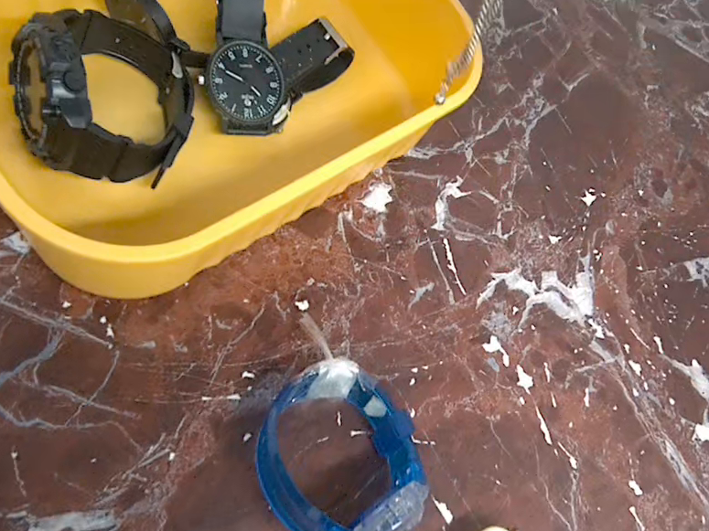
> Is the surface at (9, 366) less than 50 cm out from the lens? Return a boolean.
true
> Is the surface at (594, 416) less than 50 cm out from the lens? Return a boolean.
true
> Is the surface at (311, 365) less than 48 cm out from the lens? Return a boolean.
true
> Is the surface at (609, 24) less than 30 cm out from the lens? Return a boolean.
false
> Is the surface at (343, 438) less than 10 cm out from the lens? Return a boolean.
false
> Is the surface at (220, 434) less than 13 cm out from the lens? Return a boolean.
false
